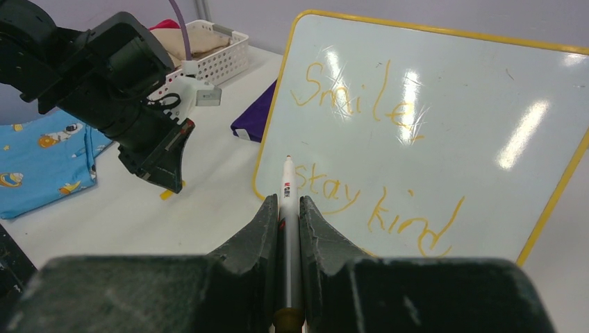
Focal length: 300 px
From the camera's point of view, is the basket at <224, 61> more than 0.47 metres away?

Yes.

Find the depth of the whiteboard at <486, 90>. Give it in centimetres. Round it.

Close to 30 centimetres.

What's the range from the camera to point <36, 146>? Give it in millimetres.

That's 581 millimetres.

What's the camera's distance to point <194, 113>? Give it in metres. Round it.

The depth is 0.66 metres.

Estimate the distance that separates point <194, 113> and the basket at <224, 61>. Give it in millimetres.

Roughly 153 millimetres in a straight line.

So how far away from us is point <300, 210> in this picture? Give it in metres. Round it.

The camera is 0.13 metres from point <300, 210>.

